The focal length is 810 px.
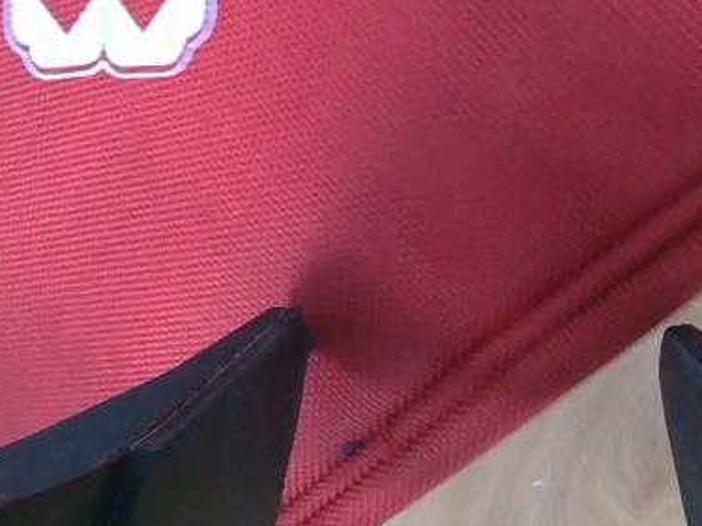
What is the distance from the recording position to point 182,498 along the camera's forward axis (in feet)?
0.312

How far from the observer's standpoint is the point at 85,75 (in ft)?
0.543

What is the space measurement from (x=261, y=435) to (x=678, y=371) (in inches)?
2.63

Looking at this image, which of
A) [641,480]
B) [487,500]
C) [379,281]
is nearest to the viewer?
[379,281]

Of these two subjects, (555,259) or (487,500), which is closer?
(555,259)

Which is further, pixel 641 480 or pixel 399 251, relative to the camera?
pixel 641 480

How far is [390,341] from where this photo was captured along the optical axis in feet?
0.468

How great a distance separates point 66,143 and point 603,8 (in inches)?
4.35

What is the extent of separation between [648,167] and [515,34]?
1.14 inches

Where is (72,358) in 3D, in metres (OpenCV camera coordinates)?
(-0.059, 0.020, 0.186)

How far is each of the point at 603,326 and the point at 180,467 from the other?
0.066 m

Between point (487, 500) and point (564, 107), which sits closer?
point (564, 107)

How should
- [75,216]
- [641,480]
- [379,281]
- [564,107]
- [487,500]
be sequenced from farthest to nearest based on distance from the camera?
[487,500] > [641,480] > [75,216] > [379,281] > [564,107]

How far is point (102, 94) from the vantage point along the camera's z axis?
0.538ft

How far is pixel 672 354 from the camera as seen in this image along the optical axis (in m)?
0.131

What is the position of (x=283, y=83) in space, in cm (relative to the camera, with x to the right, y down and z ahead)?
(-1.1, -3.1, 14.2)

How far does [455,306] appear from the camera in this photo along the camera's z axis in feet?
0.442

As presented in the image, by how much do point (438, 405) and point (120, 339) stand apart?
7.3cm

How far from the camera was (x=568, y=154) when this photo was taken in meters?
0.121

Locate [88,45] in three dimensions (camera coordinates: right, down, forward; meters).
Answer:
(-0.050, -0.042, 0.164)

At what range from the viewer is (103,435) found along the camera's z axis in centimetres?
9.2

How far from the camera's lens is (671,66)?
0.110 meters

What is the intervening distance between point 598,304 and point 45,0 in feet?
0.401
